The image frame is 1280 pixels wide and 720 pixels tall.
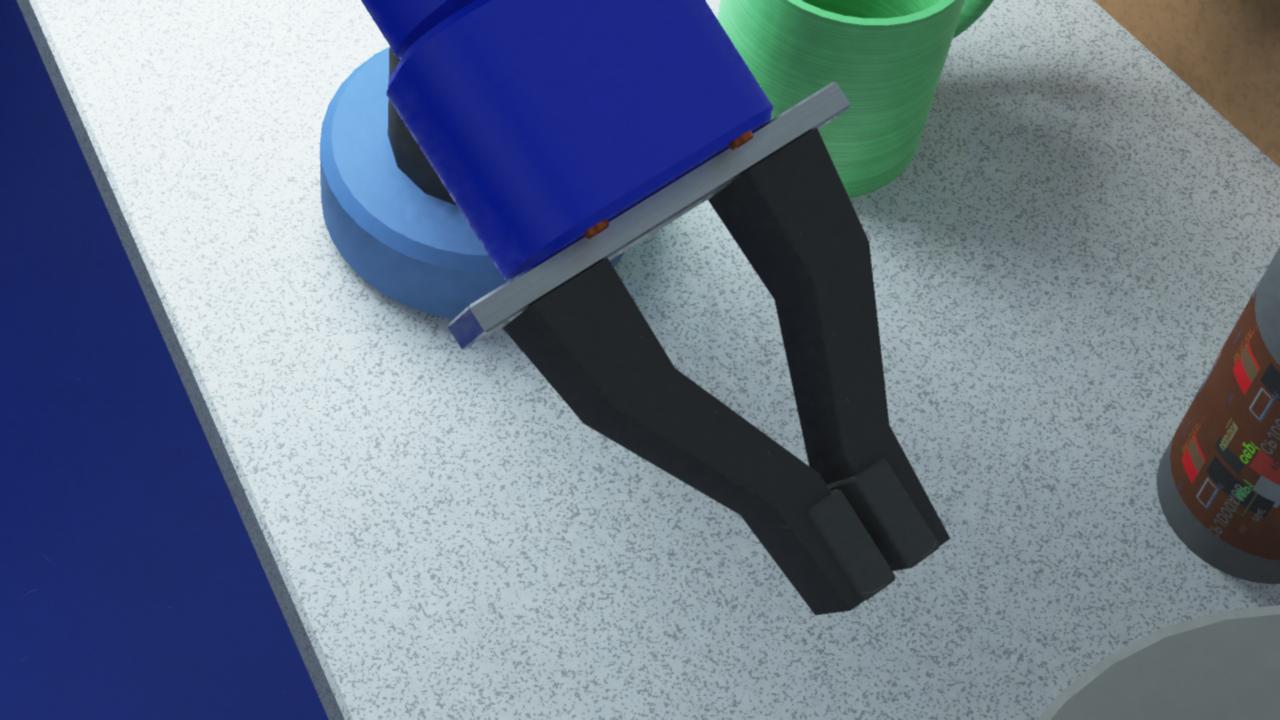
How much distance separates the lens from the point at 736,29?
73.7 cm

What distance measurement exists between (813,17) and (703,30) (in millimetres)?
313

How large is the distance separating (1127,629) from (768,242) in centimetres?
31.7

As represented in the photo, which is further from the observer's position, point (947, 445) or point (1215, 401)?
point (947, 445)

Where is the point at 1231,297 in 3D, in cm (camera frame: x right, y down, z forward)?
(21.4, -2.3, 76.9)

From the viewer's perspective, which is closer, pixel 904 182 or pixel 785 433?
pixel 785 433

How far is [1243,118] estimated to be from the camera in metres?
0.812

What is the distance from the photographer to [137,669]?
59.58 inches

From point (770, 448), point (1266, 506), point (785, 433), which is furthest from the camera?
point (785, 433)

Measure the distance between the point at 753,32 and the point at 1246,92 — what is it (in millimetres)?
206

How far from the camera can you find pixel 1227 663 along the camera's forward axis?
0.642m

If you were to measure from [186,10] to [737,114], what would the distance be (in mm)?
449

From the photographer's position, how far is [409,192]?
71.0 cm

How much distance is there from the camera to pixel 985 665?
0.669m

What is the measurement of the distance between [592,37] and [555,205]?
32mm

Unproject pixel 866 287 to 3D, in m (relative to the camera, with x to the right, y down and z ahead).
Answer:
(0.044, -0.014, 0.410)

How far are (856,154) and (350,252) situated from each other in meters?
0.182

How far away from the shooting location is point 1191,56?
820 millimetres

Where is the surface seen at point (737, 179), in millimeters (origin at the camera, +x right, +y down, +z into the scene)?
(19, -35, 411)

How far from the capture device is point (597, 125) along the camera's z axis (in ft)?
1.273

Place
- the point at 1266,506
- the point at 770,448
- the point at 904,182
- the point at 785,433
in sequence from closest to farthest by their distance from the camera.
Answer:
the point at 770,448
the point at 1266,506
the point at 785,433
the point at 904,182

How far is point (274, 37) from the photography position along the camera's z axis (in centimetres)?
79.2
